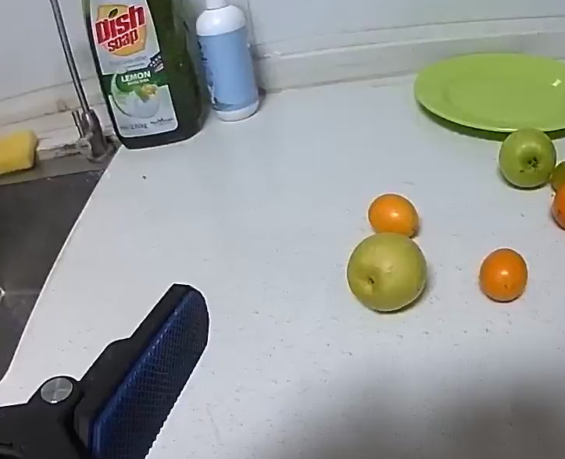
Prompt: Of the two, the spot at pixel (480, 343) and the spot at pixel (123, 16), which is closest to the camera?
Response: the spot at pixel (480, 343)

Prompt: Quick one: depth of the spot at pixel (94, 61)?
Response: approx. 49.9cm

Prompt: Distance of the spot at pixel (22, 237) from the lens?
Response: approx. 51.0cm

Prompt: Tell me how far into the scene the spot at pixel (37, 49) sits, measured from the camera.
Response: approx. 61.4cm

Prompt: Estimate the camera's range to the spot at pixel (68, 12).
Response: approx. 57.7cm

